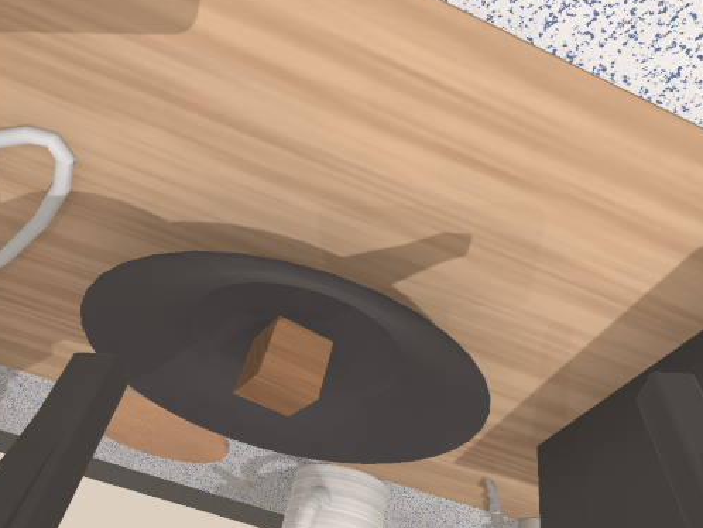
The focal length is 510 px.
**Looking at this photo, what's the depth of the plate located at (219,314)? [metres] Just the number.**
0.229

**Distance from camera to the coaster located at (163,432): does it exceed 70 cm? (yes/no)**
No

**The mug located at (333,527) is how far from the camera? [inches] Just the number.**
13.4

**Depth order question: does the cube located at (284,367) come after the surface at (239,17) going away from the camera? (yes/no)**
Yes

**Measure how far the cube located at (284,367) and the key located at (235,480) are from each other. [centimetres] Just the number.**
26.8

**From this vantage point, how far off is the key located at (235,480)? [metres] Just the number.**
0.433

